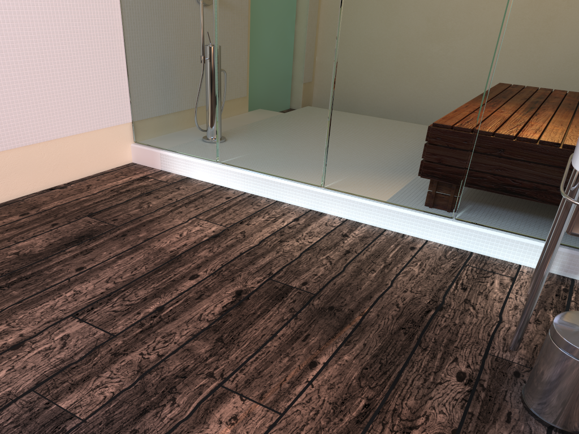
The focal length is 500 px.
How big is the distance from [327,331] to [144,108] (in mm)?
1999

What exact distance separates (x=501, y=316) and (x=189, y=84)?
2.01 m

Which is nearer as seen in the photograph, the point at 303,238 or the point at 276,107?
the point at 303,238

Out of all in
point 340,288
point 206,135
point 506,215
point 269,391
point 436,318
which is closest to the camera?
point 269,391

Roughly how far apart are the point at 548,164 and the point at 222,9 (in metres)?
1.70

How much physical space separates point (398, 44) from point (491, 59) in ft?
1.29

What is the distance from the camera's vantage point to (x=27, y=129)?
2.56 meters

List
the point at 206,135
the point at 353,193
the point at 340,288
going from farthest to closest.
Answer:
the point at 206,135 → the point at 353,193 → the point at 340,288

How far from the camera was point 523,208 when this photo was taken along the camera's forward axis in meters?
2.16

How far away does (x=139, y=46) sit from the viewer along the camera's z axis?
9.45 feet

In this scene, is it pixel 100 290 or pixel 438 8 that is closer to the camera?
pixel 100 290

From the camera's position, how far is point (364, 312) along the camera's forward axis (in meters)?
1.85

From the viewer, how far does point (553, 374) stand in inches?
52.6

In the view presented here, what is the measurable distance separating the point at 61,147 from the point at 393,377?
7.22ft

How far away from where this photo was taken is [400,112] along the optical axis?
2265 mm

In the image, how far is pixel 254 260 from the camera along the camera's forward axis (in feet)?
7.06

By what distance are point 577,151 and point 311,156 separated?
146 cm

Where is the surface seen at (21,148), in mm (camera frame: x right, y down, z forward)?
(-1369, -454, 2563)

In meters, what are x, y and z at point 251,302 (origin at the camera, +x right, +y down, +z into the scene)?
(-0.14, 0.24, 1.87)

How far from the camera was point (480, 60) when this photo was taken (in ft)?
6.62

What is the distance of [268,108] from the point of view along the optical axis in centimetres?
260

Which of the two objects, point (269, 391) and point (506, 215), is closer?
point (269, 391)

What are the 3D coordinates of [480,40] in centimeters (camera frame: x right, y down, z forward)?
(76, -78, 199)
